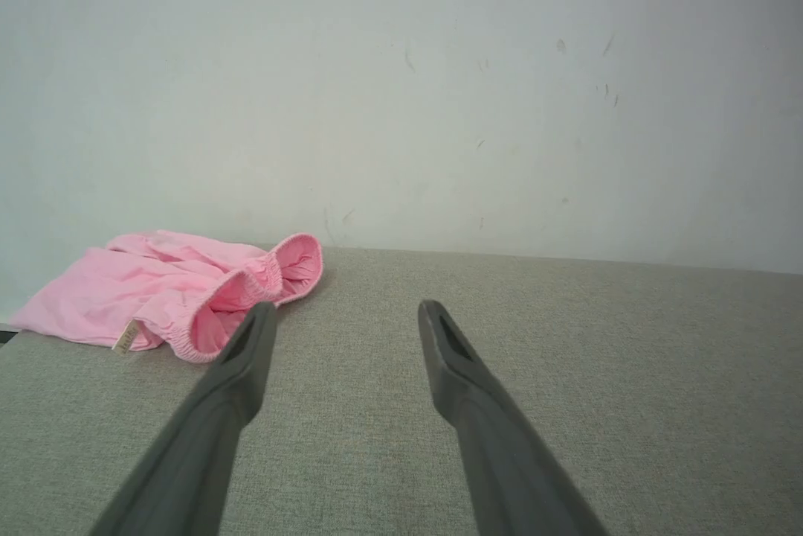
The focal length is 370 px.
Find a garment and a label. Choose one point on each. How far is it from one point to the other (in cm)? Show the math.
Garment: pixel (172, 296), depth ≈ 30.6 cm
Label: pixel (133, 330), depth ≈ 29.9 cm
Gap across the image ≈ 4.0 cm
Depth gap = 30.6 - 29.9 = 0.7 cm
Straight-line distance = √(gap across the image² + depth gap²) = √(4.0² + 0.7²) = 4.1 cm
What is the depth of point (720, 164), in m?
0.54
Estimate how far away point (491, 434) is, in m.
0.07
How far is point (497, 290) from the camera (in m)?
0.41
